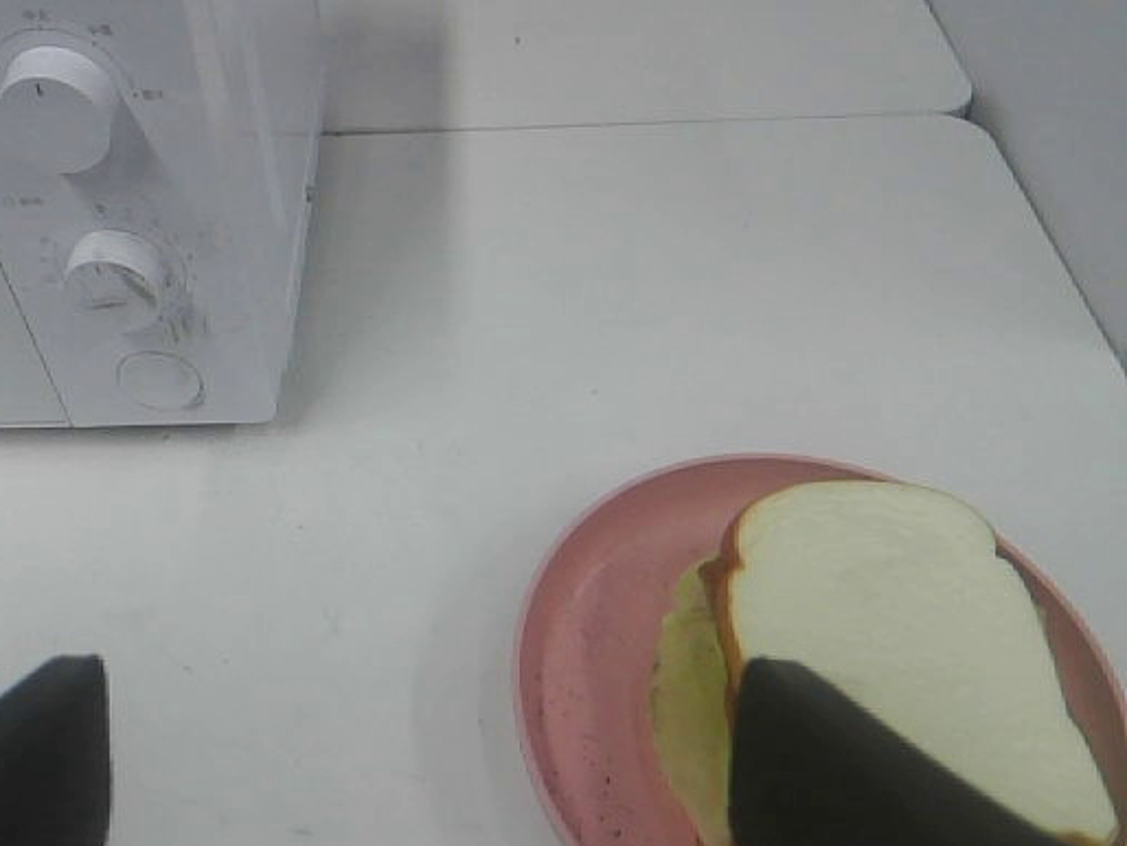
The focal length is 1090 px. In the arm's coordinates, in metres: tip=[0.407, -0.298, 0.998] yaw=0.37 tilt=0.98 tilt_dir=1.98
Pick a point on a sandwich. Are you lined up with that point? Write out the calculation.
Sandwich: at (886, 647)
Where the gripper would land if lowered straight down: below the picture
Offset right in the picture ≈ 0.146 m
Offset up in the picture ≈ 0.112 m
Picture right, in the arm's axes = (cos(yaw), sin(yaw)) = (cos(0.37), sin(0.37)) = (0.932, 0.362)
Picture up, in the arm's axes = (-sin(yaw), cos(yaw)) = (-0.362, 0.932)
Move = offset right * picture right + offset up * picture up = 0.146 * (0.932, 0.362) + 0.112 * (-0.362, 0.932) = (0.096, 0.157) m
Target = tip + move = (0.407, -0.298) + (0.096, 0.157) = (0.503, -0.141) m
Distance to move = sqrt(0.096^2 + 0.157^2) = 0.184 m
Lined up (within 0.02 m)? 0.184 >= 0.02, so no
